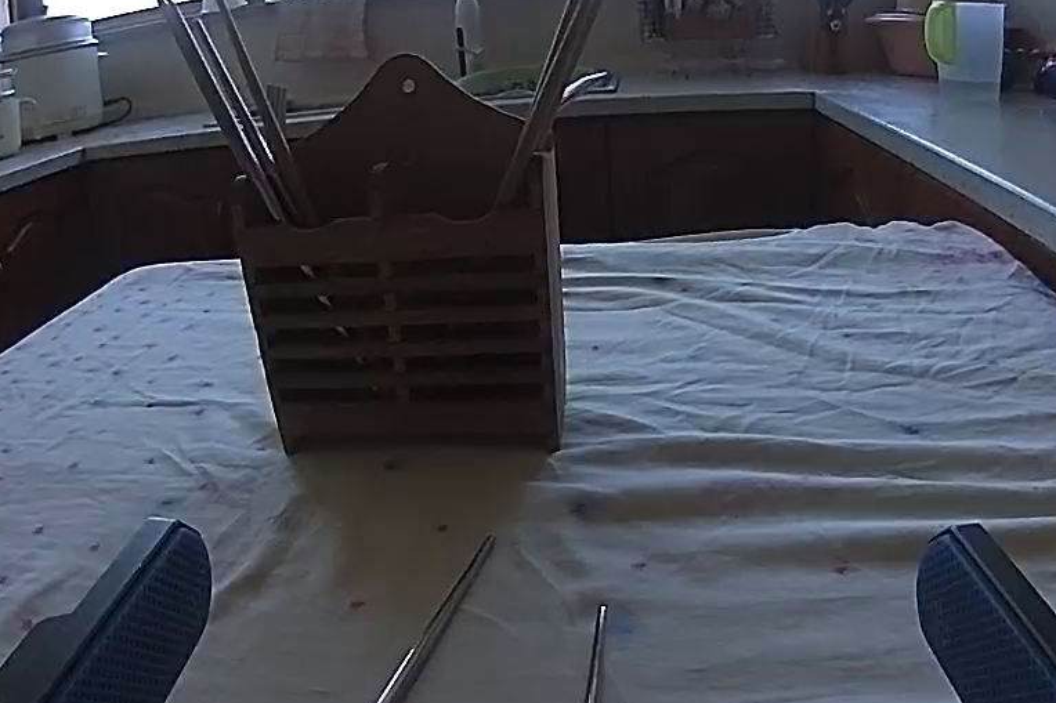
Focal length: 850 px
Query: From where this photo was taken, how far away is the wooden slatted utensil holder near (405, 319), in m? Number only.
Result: 0.38
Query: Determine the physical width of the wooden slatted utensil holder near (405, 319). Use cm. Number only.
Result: 15
